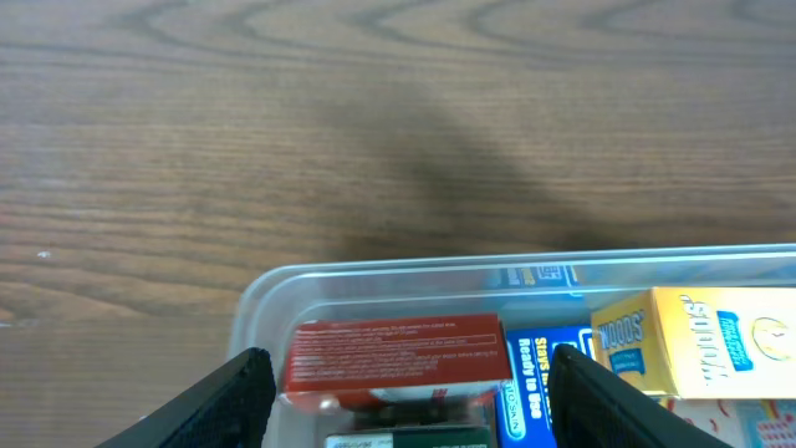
Please determine how far apart the red box at (366, 362) and the yellow peppermint box at (698, 342) are. Give it in centimeters. Answer: ~12.5 cm
I need the length of the red box at (366, 362). Give it in centimeters. Answer: ~8.4 cm
I'm curious how wide the red box at (366, 362) is. Give it in centimeters. Answer: ~3.1 cm
